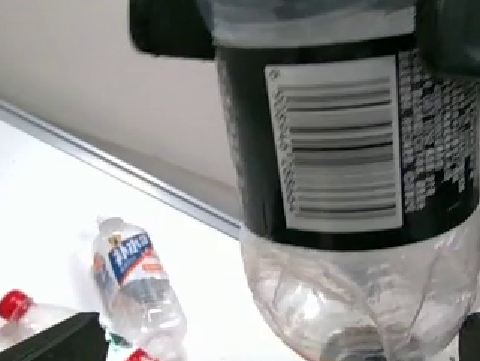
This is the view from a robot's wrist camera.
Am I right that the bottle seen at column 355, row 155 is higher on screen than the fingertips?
yes
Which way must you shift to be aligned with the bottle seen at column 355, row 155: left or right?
right
